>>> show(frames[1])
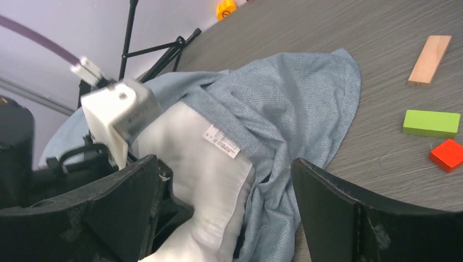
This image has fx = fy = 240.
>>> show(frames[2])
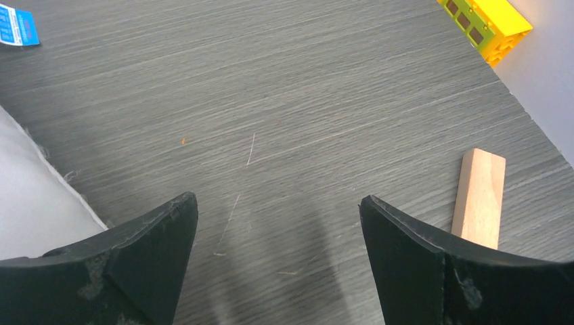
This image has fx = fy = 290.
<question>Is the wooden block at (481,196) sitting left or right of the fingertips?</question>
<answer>Right.</answer>
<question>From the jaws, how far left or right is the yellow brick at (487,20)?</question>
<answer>202 millimeters right.</answer>
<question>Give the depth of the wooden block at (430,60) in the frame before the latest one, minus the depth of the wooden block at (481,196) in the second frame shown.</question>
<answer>109 millimeters.</answer>
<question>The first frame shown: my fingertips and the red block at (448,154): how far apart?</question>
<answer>272 millimeters.</answer>
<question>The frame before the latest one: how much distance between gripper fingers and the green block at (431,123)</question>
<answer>281 millimeters.</answer>
